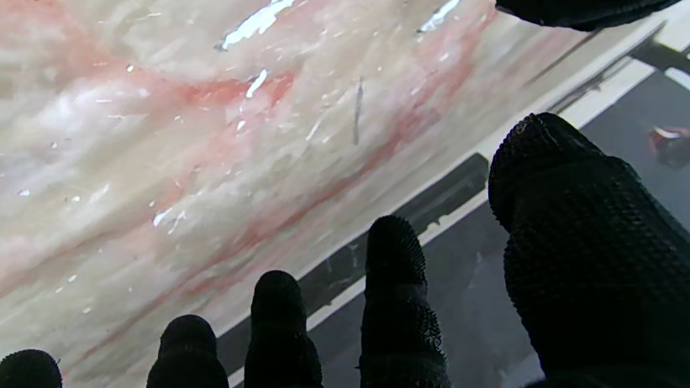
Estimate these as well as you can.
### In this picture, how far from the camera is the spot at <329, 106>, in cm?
Somewhere near 30.3 centimetres.

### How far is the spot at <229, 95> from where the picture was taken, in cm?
21.6 centimetres.

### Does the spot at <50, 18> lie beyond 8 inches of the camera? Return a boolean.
False

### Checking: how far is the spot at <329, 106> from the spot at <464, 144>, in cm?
That's roughly 37.4 centimetres.

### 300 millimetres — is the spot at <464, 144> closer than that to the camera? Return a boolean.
False

